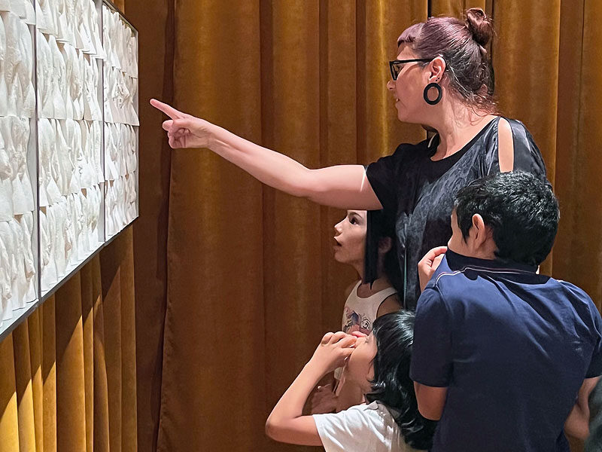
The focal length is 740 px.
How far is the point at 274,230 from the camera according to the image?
2.38 m

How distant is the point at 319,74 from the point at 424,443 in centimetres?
129

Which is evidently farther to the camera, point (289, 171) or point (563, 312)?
point (289, 171)

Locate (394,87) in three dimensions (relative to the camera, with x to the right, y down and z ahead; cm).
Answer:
(24, -35, 188)

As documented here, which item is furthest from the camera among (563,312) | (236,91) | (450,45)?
(236,91)

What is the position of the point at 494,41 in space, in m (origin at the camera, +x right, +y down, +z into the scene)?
(0.62, -0.59, 2.38)

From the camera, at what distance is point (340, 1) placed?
231cm

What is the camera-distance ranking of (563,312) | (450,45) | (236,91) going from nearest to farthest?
(563,312)
(450,45)
(236,91)

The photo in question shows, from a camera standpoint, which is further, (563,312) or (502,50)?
(502,50)

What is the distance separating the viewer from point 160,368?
2.40m

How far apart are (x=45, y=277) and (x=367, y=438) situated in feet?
2.34

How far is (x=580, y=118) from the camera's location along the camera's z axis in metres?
2.43

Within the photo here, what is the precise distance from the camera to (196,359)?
2.33m

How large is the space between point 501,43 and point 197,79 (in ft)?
3.20

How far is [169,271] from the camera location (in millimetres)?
2332

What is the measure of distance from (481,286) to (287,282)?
112 centimetres

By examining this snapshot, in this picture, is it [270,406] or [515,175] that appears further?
[270,406]

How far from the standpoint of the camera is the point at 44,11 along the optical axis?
1.08m

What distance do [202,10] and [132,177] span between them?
58 cm

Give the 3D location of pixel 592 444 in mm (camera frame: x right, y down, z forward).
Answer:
(281, 210, 712)

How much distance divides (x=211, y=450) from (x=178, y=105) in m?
1.09

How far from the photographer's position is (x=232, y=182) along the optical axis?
2.33m

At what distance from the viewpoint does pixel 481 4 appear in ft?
7.70
